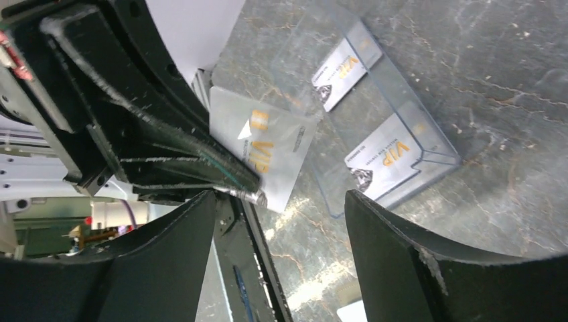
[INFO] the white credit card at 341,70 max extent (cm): 8.8
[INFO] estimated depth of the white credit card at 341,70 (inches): 12.9
